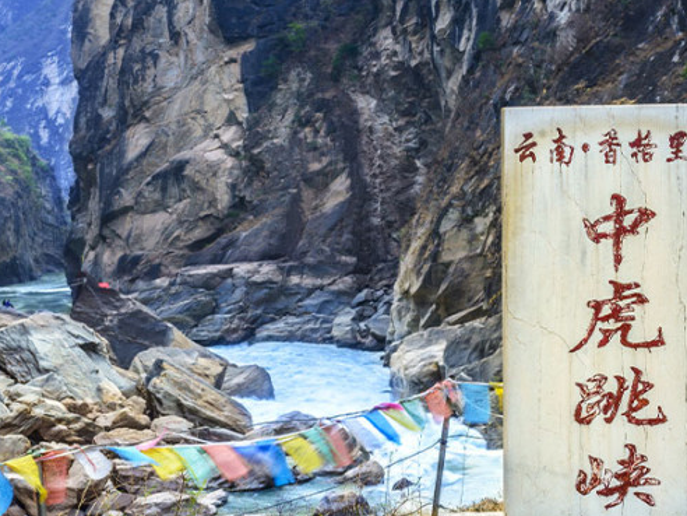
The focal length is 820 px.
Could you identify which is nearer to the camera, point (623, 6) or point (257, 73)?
point (623, 6)

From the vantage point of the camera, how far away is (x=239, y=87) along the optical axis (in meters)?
37.7

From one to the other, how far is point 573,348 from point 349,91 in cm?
3327

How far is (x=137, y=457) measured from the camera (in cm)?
474

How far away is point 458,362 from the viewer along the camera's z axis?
18479 millimetres

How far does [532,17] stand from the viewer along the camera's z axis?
23747 mm

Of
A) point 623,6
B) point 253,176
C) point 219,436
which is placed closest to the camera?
point 219,436

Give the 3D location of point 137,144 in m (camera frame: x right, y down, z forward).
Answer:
(-9.85, -5.35, 39.84)

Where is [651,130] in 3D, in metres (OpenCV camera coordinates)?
(1.50, -0.61, 4.05)

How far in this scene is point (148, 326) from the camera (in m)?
23.7

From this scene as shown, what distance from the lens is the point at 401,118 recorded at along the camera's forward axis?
35.0m

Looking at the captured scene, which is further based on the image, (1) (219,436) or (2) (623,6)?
(2) (623,6)

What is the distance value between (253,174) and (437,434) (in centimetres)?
2185

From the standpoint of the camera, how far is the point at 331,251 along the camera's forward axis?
3332cm

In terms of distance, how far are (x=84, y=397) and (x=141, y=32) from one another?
2923 cm

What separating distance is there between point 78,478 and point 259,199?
985 inches

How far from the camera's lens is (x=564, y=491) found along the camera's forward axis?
3.94 m

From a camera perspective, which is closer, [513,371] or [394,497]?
[513,371]

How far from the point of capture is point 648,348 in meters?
3.96

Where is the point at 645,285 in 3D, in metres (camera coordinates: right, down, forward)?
(1.47, 0.14, 3.97)

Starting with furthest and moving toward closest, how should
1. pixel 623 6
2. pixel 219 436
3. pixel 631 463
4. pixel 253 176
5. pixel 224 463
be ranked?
pixel 253 176 → pixel 623 6 → pixel 219 436 → pixel 224 463 → pixel 631 463

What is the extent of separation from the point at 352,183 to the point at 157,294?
30.4 ft

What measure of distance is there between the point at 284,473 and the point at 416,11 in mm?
30923
